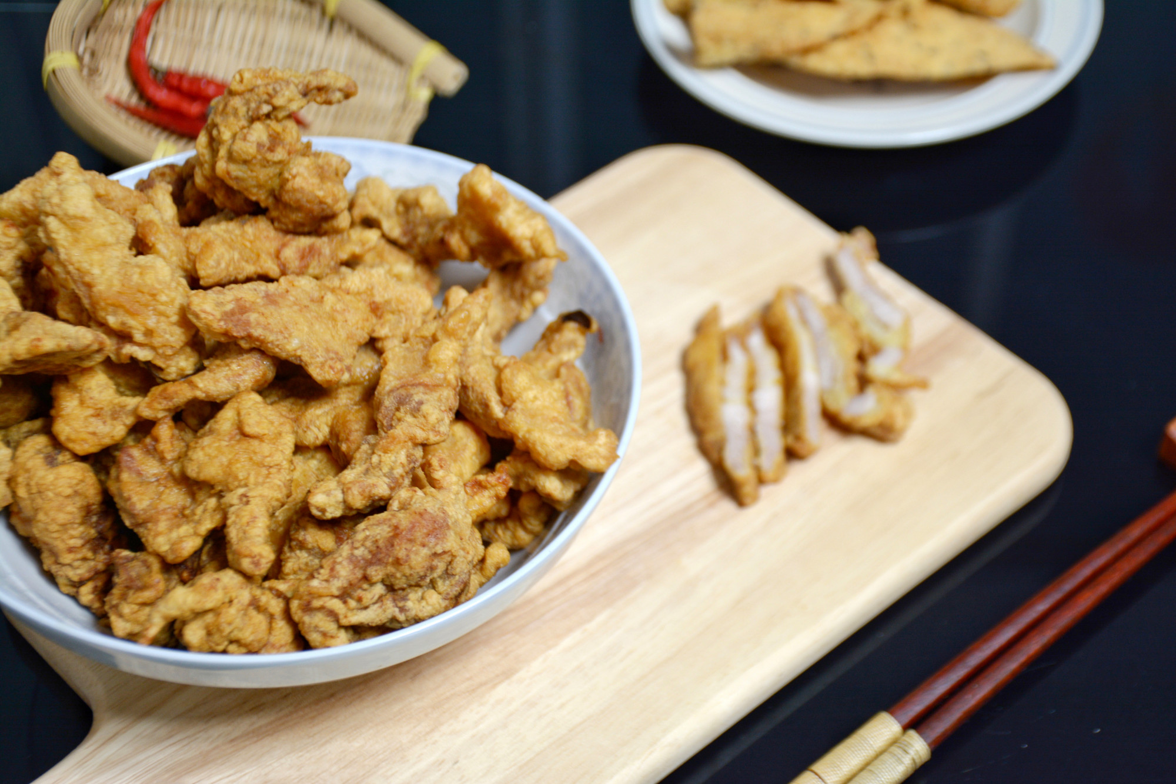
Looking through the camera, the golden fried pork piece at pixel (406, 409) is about 43.0 cm away.
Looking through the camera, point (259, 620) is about 41.2 cm away.
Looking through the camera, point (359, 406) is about 45.8 cm away.
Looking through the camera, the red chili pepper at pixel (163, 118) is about 64.5 cm away.
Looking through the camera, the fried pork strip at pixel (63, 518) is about 41.9 cm away.
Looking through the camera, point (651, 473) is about 54.8 cm away.
